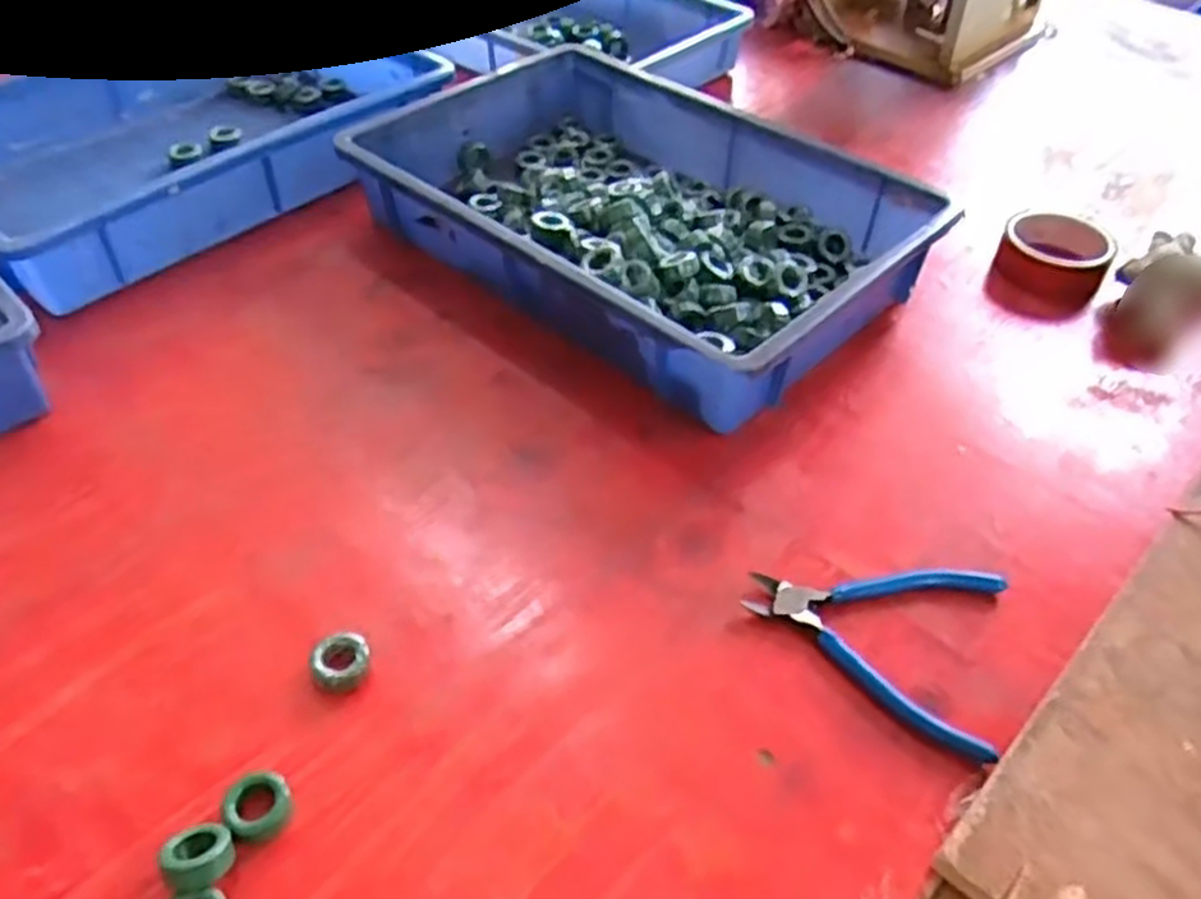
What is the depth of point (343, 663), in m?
0.487
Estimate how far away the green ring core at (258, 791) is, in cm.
43.5
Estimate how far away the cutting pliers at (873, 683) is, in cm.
51.3
